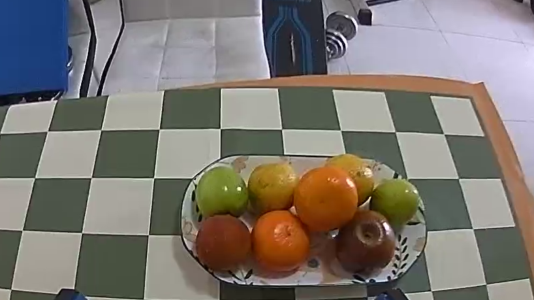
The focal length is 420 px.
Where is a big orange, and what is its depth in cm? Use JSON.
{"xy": [326, 197], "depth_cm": 38.6}
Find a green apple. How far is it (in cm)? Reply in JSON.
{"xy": [220, 190], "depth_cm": 42.3}
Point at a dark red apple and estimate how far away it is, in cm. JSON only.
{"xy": [365, 247], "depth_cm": 38.8}
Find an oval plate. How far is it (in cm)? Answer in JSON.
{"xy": [411, 254], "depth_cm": 41.9}
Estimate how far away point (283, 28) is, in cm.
152.8
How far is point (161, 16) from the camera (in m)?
1.115
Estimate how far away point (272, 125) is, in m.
0.538
